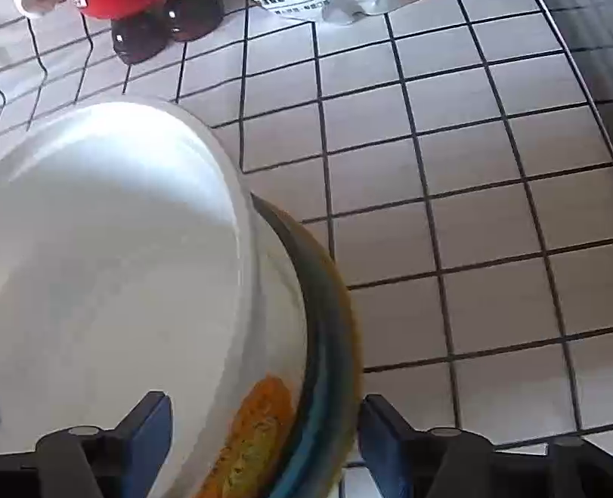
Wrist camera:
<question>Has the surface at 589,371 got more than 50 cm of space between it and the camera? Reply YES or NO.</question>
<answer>NO</answer>
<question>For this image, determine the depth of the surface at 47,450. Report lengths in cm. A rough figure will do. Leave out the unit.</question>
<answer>8</answer>
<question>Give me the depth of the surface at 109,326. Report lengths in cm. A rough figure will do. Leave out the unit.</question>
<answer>16</answer>
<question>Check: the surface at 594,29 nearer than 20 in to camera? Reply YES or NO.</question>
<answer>YES</answer>
